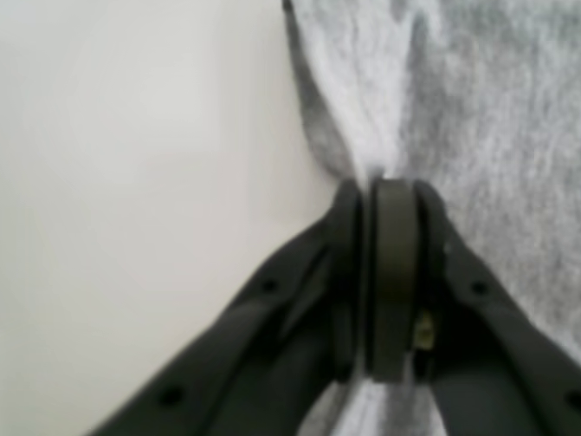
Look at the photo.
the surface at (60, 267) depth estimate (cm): 13.4
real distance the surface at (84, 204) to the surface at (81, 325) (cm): 3.1
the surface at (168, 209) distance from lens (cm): 13.1
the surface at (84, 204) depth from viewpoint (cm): 13.6
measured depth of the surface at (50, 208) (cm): 13.7
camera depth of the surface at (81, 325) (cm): 12.9
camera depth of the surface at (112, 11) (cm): 14.4
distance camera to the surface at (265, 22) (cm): 13.5
